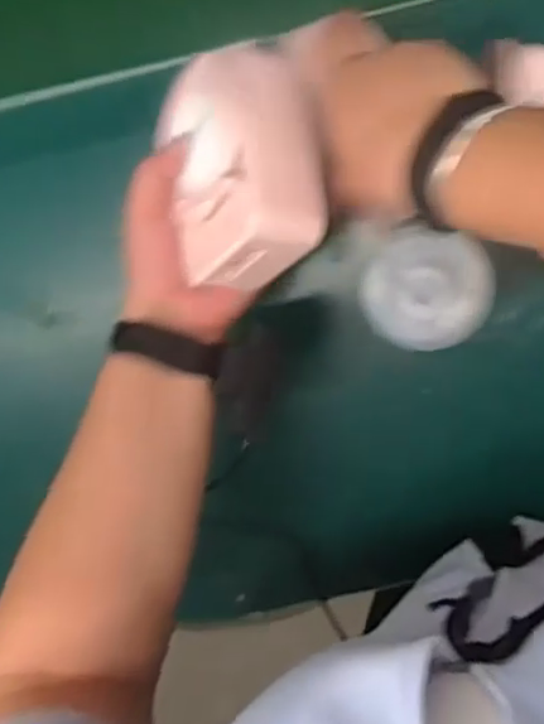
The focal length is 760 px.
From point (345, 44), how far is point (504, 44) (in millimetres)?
108

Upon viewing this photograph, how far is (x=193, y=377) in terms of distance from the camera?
1.579ft

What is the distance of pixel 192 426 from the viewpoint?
18.98 inches

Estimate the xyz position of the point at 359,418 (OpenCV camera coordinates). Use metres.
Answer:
(0.073, 0.043, 0.612)

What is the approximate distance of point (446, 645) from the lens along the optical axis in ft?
0.96

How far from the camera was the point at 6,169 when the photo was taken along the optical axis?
3.920ft

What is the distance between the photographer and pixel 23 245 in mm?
1283

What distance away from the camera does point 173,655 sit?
0.66 metres

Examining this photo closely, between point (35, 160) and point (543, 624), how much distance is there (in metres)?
1.12

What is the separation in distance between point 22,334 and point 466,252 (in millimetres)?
988

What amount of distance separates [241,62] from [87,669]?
13.14 inches

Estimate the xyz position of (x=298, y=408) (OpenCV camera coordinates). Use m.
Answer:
(0.026, 0.034, 0.624)

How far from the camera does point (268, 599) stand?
661 mm

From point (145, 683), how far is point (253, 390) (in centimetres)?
23.0

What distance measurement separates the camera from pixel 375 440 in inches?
24.15

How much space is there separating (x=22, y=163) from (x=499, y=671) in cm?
111.3

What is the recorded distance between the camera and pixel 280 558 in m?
0.66

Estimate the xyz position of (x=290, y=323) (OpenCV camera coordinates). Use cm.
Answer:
(1.9, -3.2, 60.2)
